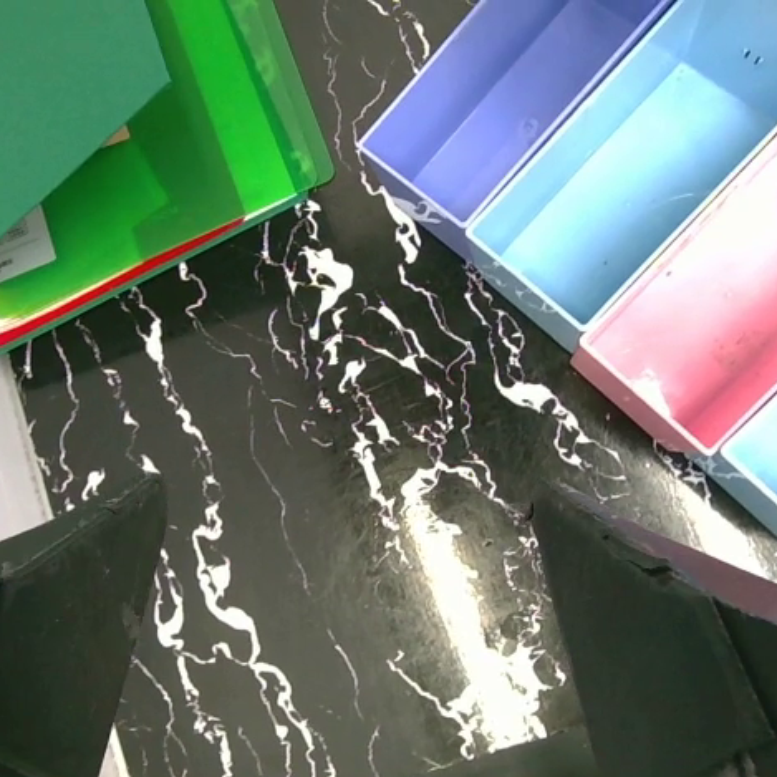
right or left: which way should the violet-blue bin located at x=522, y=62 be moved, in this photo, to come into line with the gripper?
Left
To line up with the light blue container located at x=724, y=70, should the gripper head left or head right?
Right
